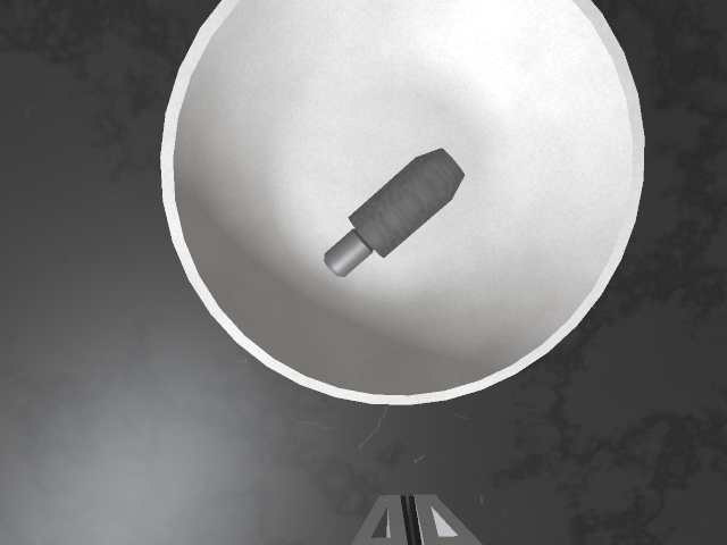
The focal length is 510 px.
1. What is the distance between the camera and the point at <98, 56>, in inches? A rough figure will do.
approx. 6 in
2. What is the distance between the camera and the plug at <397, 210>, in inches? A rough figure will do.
approx. 5 in
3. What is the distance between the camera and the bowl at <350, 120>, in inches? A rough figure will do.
approx. 6 in
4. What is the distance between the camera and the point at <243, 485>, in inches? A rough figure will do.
approx. 7 in
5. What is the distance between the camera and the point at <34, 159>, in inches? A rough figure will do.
approx. 6 in
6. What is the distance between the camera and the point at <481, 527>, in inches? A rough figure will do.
approx. 8 in
